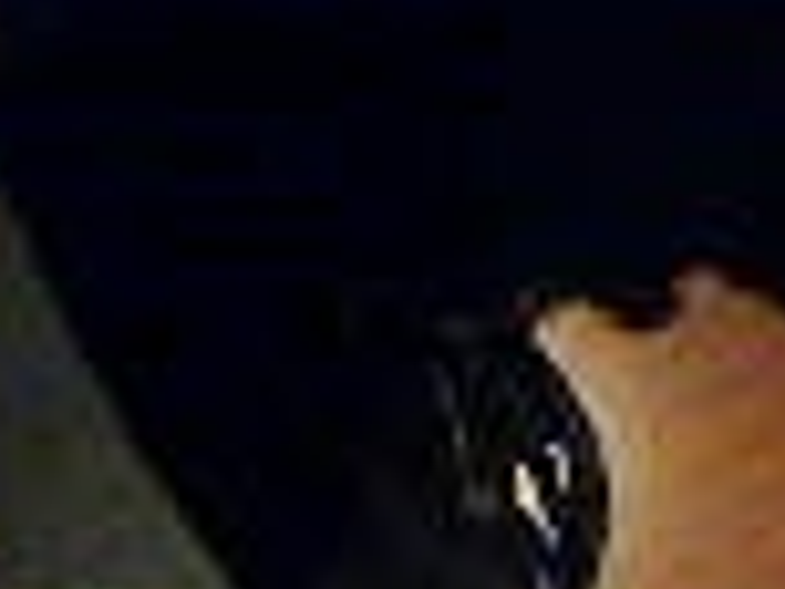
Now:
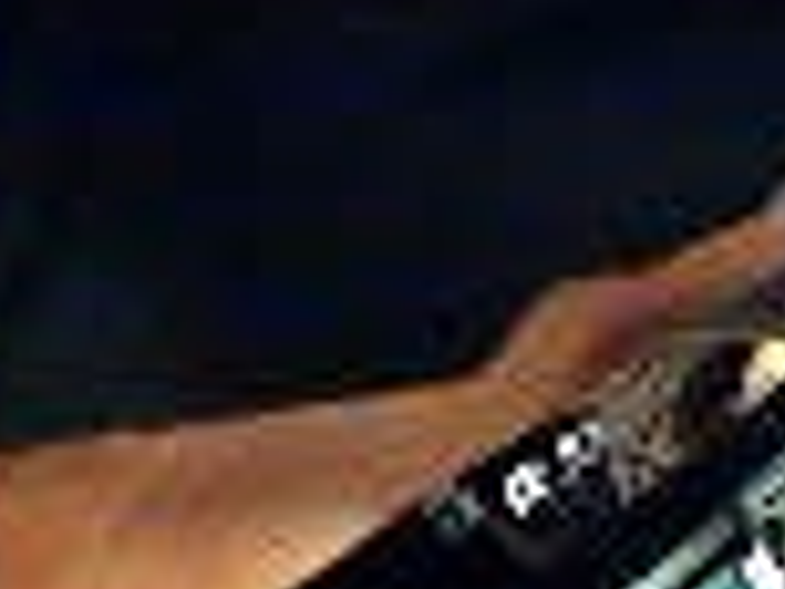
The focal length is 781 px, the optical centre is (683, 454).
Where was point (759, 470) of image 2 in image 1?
out of view
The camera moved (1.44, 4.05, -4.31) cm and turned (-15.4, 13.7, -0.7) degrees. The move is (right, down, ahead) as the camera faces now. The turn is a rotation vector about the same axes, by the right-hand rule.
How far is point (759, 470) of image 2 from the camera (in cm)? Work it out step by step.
In image 1: out of view, so can't triangulate
Depth: about 34.6 cm
